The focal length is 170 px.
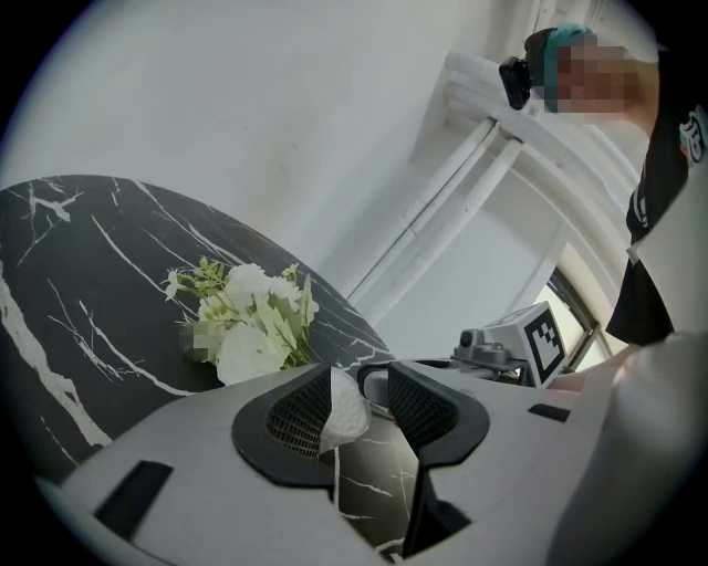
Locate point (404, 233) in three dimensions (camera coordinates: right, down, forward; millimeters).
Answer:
(211, -217, 721)

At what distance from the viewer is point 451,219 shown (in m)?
0.65

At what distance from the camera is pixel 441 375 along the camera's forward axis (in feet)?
0.23

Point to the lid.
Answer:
(344, 412)

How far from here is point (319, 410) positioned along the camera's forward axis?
81mm

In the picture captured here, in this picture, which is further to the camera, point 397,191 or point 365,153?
point 397,191

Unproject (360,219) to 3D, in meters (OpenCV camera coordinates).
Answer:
(0.016, -0.371, 0.954)

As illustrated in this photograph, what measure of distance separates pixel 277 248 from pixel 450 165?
85.5 cm

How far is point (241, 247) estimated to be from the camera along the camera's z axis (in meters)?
0.33

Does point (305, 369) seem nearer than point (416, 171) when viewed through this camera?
Yes

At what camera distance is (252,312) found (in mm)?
132

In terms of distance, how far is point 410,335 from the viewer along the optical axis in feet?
2.81

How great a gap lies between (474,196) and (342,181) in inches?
23.80

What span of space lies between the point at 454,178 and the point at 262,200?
32.36 inches

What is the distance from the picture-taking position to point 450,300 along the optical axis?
81.2 centimetres

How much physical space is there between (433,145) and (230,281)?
51.75 inches

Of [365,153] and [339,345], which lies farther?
[365,153]

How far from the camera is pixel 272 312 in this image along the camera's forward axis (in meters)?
0.14
